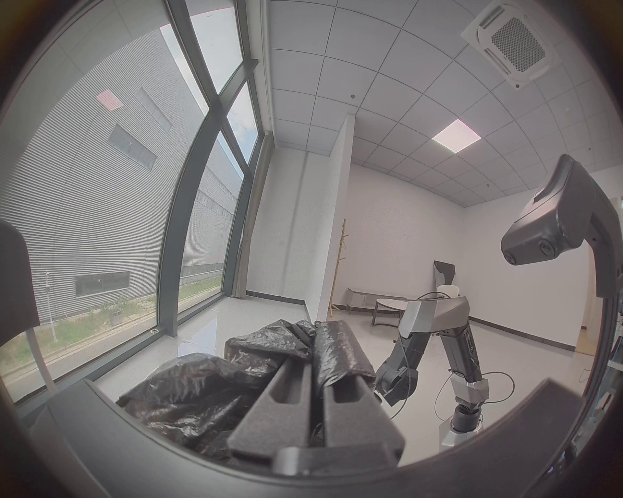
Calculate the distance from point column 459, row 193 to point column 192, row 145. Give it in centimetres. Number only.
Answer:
472
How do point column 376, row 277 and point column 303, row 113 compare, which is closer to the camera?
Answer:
point column 303, row 113
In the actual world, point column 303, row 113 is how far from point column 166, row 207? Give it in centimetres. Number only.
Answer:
223
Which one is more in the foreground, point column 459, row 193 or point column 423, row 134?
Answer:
point column 423, row 134
